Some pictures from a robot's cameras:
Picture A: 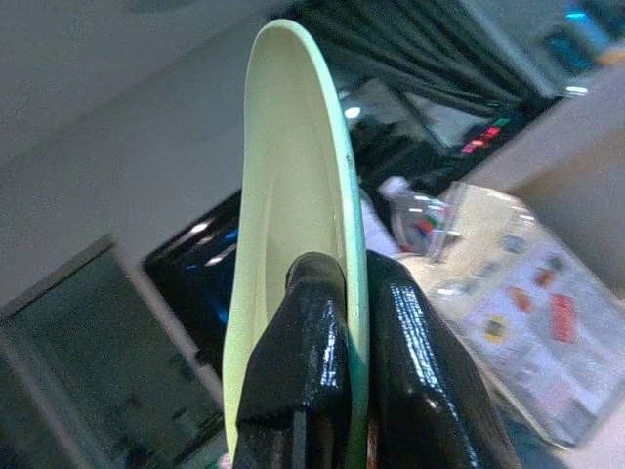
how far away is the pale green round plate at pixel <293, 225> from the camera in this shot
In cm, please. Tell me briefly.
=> That's 17.6cm.
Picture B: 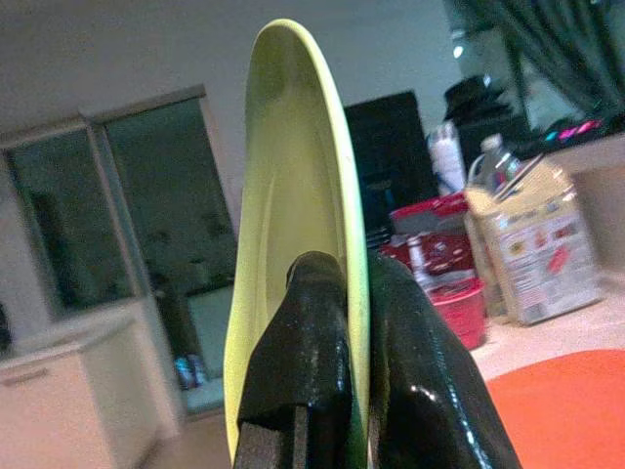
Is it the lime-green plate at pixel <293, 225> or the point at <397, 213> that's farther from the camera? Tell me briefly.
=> The point at <397, 213>, by depth.
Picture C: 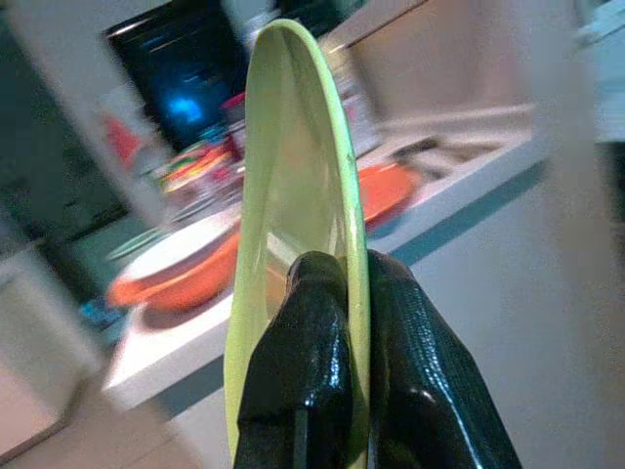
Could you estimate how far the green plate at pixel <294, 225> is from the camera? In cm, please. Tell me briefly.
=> Roughly 17.8cm from the viewpoint.
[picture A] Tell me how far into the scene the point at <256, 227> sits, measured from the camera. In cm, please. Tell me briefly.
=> I'd estimate 21.9cm.
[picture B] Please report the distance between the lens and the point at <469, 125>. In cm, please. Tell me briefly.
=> Approximately 89.9cm.
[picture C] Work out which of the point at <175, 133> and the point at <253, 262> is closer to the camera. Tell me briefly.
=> It looks like the point at <253, 262> is nearer.
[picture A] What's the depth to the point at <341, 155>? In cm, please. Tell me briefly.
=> I'd estimate 8.0cm.
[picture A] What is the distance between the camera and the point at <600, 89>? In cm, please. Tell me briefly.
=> 27.0cm or so.
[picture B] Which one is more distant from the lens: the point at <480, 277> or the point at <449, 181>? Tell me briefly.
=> The point at <449, 181> is further.
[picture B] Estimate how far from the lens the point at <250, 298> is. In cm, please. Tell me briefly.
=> About 20.5cm from the camera.
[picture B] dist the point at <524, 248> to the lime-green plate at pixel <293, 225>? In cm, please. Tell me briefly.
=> 50.4cm
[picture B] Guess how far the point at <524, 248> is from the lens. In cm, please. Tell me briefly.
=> Somewhere near 56.5cm.
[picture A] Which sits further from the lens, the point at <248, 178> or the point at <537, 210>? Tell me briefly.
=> The more distant is the point at <537, 210>.
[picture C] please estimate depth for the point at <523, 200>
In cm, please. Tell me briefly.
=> About 55.1cm.
